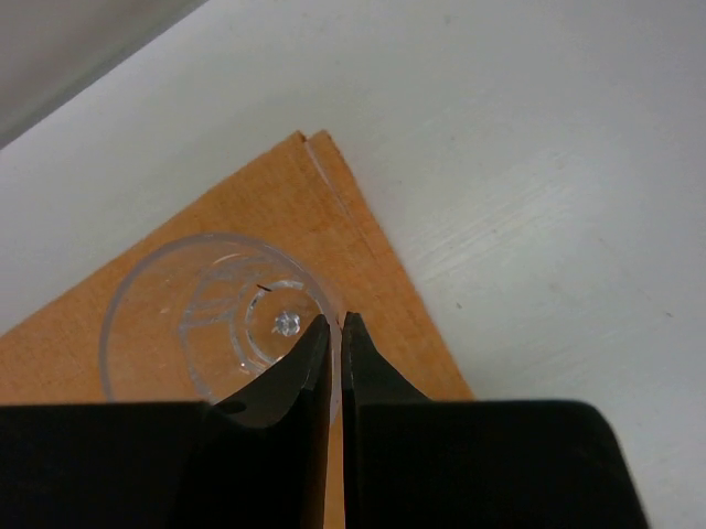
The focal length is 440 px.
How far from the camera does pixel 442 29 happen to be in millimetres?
315

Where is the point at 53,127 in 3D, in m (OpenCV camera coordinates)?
(-0.268, -0.125, 0.382)

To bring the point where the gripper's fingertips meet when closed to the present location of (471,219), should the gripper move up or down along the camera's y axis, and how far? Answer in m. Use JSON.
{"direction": "up", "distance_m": 0.051}

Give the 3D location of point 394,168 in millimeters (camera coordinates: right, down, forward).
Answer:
(28, -71, 309)

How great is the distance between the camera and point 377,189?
1.015 feet

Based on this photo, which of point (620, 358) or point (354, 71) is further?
point (354, 71)

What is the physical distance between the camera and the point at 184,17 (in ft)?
1.20

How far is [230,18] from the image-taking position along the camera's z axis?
356 mm

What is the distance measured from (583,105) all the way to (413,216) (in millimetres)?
133

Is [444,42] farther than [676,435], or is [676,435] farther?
[444,42]

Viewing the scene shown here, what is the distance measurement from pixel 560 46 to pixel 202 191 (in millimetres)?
278

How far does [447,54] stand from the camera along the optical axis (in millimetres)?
312

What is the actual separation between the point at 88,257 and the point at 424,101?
29.1 cm

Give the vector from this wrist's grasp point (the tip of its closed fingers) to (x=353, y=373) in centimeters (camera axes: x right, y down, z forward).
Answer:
(0.5, 0.3, -5.8)

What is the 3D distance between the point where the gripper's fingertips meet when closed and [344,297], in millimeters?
137

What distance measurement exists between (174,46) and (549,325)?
1.199 feet

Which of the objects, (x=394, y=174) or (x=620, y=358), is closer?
(x=620, y=358)

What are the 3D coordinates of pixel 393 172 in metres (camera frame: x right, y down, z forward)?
(0.027, -0.067, 0.308)

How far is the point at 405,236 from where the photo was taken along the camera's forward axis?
0.30m

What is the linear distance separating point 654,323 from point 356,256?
0.19 metres

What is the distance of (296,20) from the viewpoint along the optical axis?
342 mm

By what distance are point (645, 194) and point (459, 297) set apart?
13.2cm

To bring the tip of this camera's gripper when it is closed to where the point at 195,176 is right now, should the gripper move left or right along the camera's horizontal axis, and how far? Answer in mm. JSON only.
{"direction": "left", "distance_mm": 120}

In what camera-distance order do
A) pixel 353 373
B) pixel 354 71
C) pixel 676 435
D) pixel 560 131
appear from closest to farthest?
1. pixel 353 373
2. pixel 676 435
3. pixel 560 131
4. pixel 354 71

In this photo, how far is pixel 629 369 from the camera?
261 millimetres

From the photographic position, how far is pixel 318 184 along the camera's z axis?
0.961ft

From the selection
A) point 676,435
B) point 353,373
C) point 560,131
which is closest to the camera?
point 353,373
